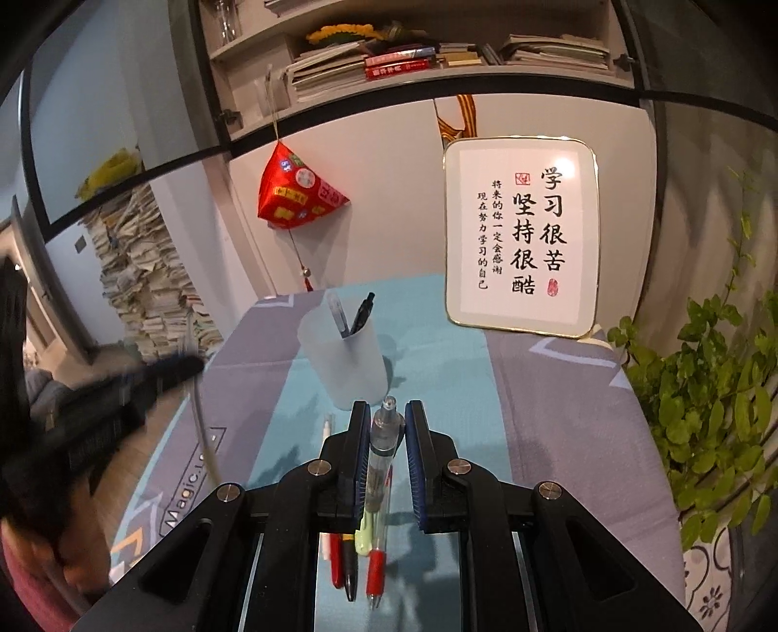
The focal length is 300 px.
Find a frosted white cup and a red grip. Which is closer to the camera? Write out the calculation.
Frosted white cup: pixel (344, 360), depth ≈ 26.6 cm
Red grip: pixel (376, 573), depth ≈ 16.3 cm
Compare the depths: 16.3 < 26.6
Answer: red grip
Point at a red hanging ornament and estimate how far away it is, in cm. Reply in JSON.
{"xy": [297, 195], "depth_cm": 52.5}
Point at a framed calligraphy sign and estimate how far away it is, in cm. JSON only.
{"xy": [521, 238], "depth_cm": 31.2}
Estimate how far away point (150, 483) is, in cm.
25.4
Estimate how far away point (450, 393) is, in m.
0.298
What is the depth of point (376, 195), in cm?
61.4
